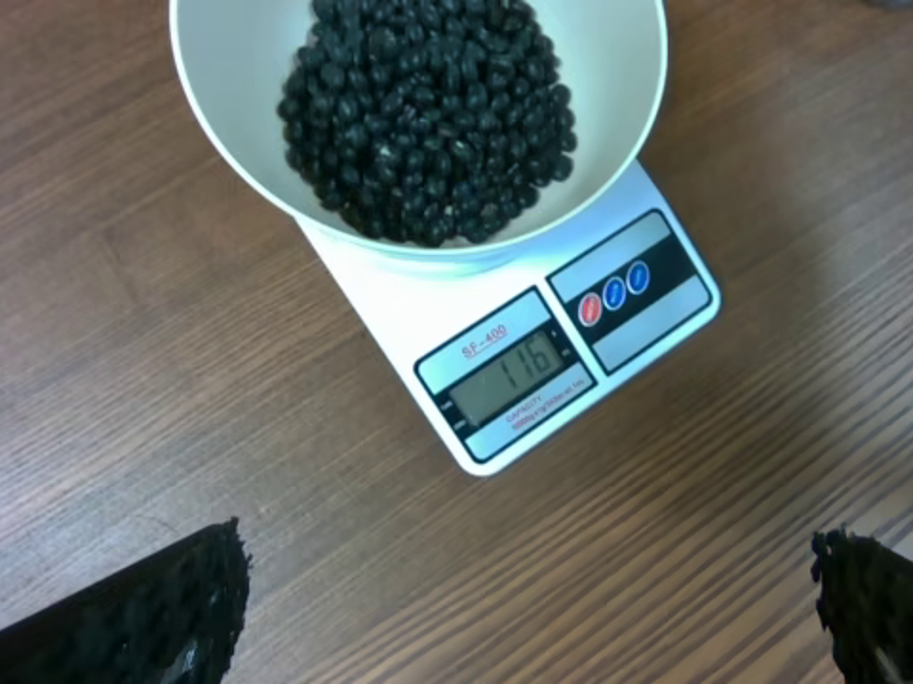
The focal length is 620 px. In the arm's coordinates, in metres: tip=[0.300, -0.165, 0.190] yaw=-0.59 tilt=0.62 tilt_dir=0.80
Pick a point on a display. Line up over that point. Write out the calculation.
Display: at (510, 361)
Going straight down, the gripper lands at: (491, 478)
Error right in the image ≈ 0.007 m
Error up in the image ≈ 0.053 m
Image right, in the arm's axes = (cos(yaw), sin(yaw)) = (cos(-0.59), sin(-0.59)) = (0.831, -0.556)
Image up, in the arm's axes = (-sin(yaw), cos(yaw)) = (0.556, 0.831)
Move = error right × image right + error up × image up = 0.007 × (0.831, -0.556) + 0.053 × (0.556, 0.831) = (0.035, 0.040) m
Goal = tip + move = (0.300, -0.165) + (0.035, 0.040) = (0.335, -0.125) m
Distance to move = √(0.035² + 0.040²) = 0.053 m
Lined up already (within 0.02 m)? 0.053 ≥ 0.02, so no
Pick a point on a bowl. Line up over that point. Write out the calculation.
Bowl: at (607, 175)
Going straight down, the gripper lands at: (491, 478)
Error right in the image ≈ 0.035 m
Error up in the image ≈ 0.111 m
Image right, in the arm's axes = (cos(yaw), sin(yaw)) = (cos(-0.59), sin(-0.59)) = (0.831, -0.556)
Image up, in the arm's axes = (-sin(yaw), cos(yaw)) = (0.556, 0.831)
Move = error right × image right + error up × image up = 0.035 × (0.831, -0.556) + 0.111 × (0.556, 0.831) = (0.091, 0.073) m
Goal = tip + move = (0.300, -0.165) + (0.091, 0.073) = (0.391, -0.092) m
Distance to move = √(0.091² + 0.073²) = 0.117 m
Lined up already (within 0.02 m)? 0.117 ≥ 0.02, so no
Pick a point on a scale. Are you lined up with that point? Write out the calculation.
Scale: at (678, 306)
Going straight down, the gripper lands at: (491, 478)
Error right in the image ≈ 0.088 m
Error up in the image ≈ 0.082 m
Image right, in the arm's axes = (cos(yaw), sin(yaw)) = (cos(-0.59), sin(-0.59)) = (0.831, -0.556)
Image up, in the arm's axes = (-sin(yaw), cos(yaw)) = (0.556, 0.831)
Move = error right × image right + error up × image up = 0.088 × (0.831, -0.556) + 0.082 × (0.556, 0.831) = (0.119, 0.019) m
Goal = tip + move = (0.300, -0.165) + (0.119, 0.019) = (0.419, -0.146) m
Distance to move = √(0.119² + 0.019²) = 0.121 m
Lined up (within 0.02 m)? 0.121 ≥ 0.02, so no
